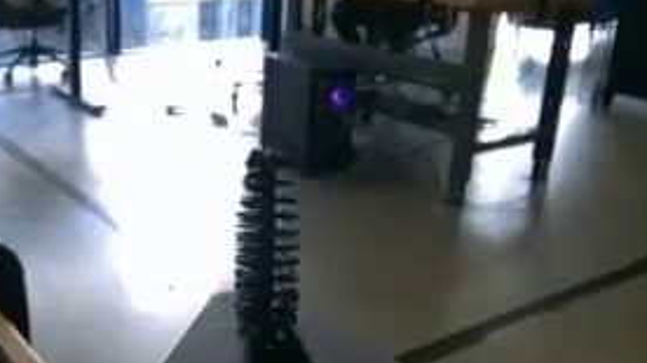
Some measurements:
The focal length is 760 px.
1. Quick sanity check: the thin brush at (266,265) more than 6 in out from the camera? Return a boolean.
False
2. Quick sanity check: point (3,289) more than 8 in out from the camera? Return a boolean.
True
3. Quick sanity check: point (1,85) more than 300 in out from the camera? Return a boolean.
False
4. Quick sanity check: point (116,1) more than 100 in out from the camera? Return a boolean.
True
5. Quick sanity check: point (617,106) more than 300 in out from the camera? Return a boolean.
False
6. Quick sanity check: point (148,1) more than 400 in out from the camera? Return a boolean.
False
